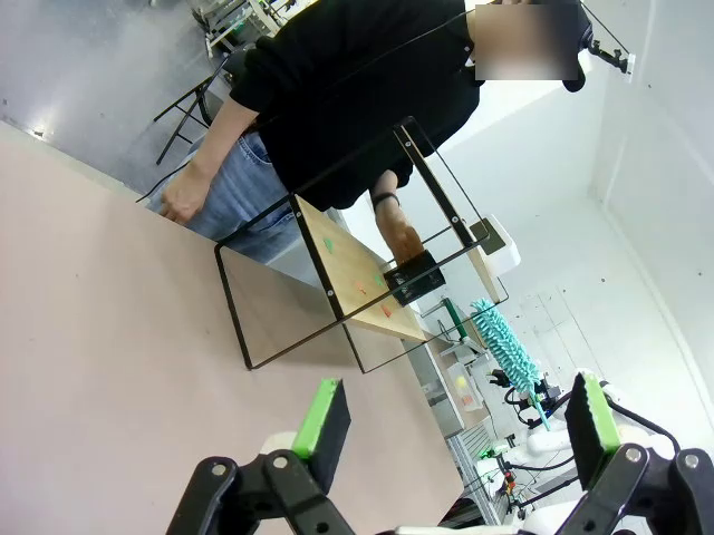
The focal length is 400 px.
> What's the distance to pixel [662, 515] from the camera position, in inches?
roughly 3.0 inches
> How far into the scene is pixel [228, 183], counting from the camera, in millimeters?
roughly 771 millimeters
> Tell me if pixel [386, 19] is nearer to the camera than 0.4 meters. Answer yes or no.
no
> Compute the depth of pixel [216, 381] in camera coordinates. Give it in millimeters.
roughly 579 millimeters
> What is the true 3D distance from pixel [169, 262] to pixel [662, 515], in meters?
roughly 0.683 meters
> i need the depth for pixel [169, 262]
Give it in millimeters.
roughly 623 millimeters
